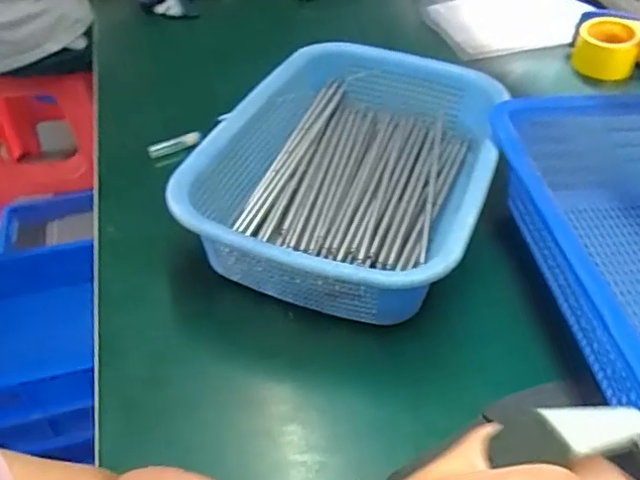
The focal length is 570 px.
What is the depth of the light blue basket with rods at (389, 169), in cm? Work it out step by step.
Edges: (175, 169), (464, 257)
Real span ≈ 29.3 cm
Span in the image = √((464 - 175)² + (257 - 169)²) = 302 px
Distance = focal length × real span / span in the image = 570 × 29.3 / 302 = 55.3 cm
